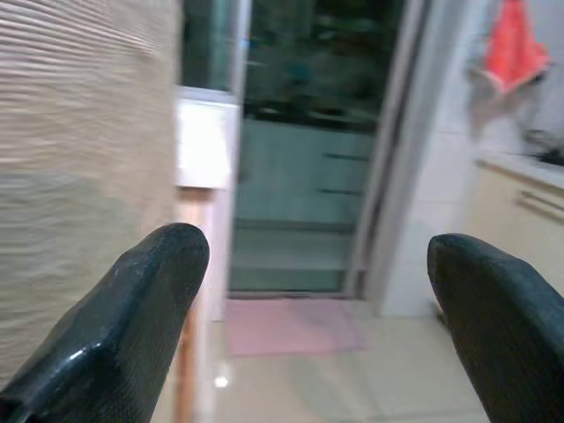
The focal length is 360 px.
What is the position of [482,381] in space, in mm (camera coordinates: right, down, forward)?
(40, 34, 73)

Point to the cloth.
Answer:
[78, 159]

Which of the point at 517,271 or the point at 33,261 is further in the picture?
the point at 33,261

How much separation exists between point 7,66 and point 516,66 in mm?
1234

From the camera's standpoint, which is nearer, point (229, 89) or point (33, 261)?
point (33, 261)

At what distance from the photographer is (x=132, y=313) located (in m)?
0.061

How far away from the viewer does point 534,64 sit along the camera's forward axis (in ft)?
3.229

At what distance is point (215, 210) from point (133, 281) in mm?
607

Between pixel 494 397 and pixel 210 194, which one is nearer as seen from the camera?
pixel 494 397

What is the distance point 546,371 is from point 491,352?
0.51 inches

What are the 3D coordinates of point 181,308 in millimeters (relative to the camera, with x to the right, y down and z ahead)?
(-24, 22, 84)

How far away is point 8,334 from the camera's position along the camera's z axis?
0.096m

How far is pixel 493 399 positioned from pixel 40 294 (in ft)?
0.373

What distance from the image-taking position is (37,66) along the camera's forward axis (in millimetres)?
90

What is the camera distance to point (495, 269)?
0.245ft

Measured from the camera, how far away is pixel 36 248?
9.6 cm

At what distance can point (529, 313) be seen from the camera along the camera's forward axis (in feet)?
0.208

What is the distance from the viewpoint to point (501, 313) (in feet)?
0.228
